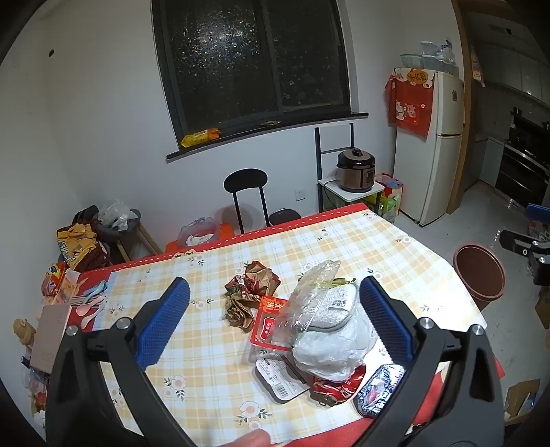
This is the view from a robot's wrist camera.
Q1. How far apart are the checked yellow worktop at (395,254) and the spot at pixel (432,140) in real space, point to point? In cm, please. Answer in JSON.
A1. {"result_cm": 129.8}

Q2. Compare the checked yellow worktop at (395,254) with the spot at pixel (432,140): which one is closer to the camera? Answer in JSON.
A2. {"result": "checked yellow worktop at (395,254)"}

Q3. Tell me how much more distant the spot at pixel (187,106) is than the spot at pixel (310,343). In cm, please. Answer in JSON.
A3. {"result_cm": 87.7}

Q4. How far apart, point to point, are the spot at pixel (150,146) and the spot at pixel (349,226)? In cm, please. Answer in JSON.
A4. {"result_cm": 120.6}

Q5. Guess how far the spot at pixel (150,146) is from the lens. In cm, please. Answer in JSON.
A5. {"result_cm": 109.5}

Q6. i need the depth for the spot at pixel (349,226)
In cm, please. Answer in JSON.
A6. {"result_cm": 69.5}

